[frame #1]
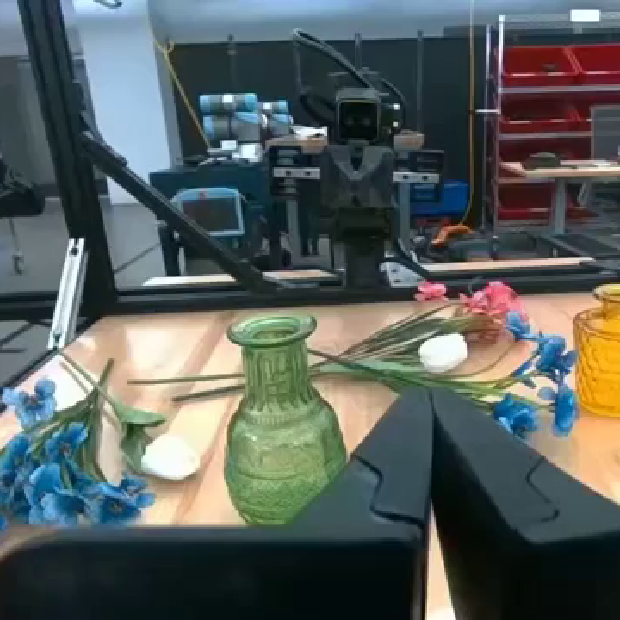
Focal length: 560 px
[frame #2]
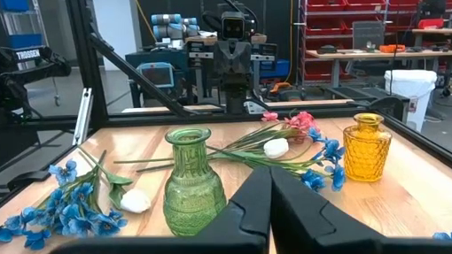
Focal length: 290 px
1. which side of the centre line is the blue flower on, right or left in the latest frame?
left
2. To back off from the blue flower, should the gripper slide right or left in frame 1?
right
